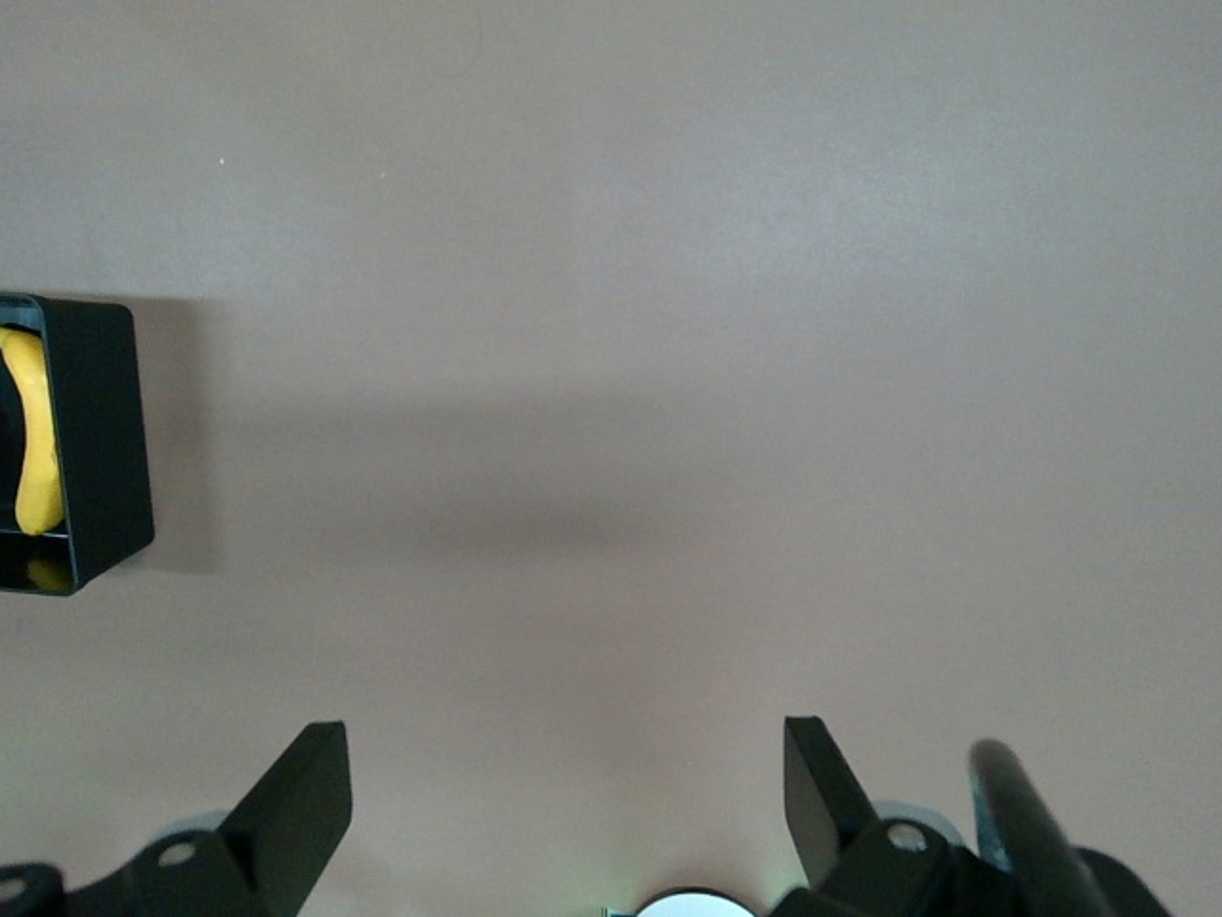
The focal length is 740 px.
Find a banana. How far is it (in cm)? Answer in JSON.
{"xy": [41, 491], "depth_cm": 62.8}
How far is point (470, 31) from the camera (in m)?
0.559
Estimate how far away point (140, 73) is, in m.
0.595
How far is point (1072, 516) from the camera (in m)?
0.587
